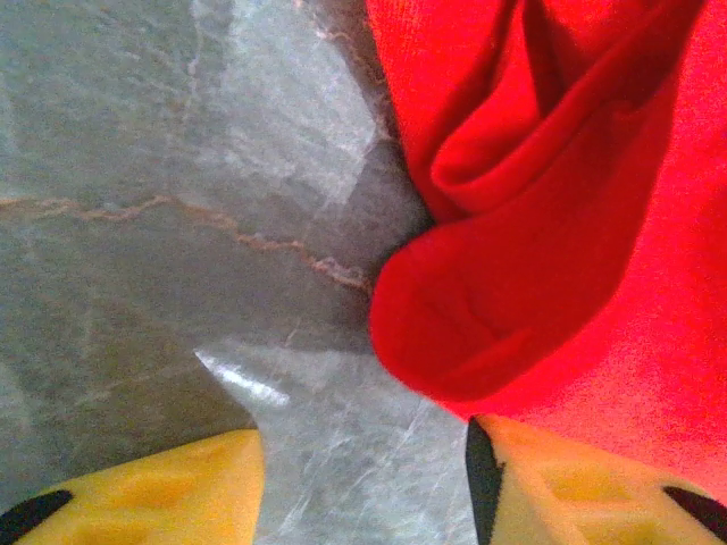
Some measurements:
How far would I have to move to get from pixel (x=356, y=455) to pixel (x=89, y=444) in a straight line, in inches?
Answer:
approx. 2.3in
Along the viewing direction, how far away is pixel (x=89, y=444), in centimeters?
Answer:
approx. 7.7cm
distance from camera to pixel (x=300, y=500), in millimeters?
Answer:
approx. 108mm
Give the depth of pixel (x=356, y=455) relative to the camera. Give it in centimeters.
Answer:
approx. 11.0cm
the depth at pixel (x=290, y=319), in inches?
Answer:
approx. 3.3in
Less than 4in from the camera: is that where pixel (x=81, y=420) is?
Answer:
yes
